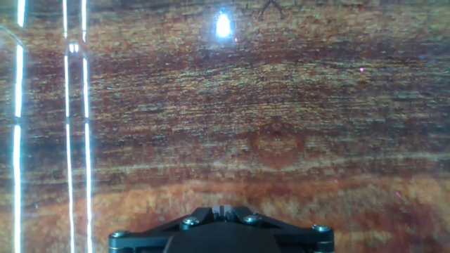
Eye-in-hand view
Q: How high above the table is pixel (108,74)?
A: 0.0 cm
